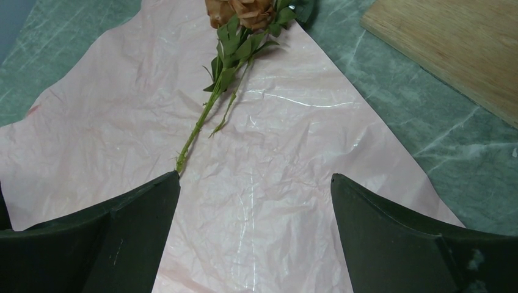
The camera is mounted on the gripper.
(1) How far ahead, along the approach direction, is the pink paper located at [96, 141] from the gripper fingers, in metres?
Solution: Roughly 0.187 m.
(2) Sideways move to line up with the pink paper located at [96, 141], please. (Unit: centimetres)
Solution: Looks like 25.8 cm left.
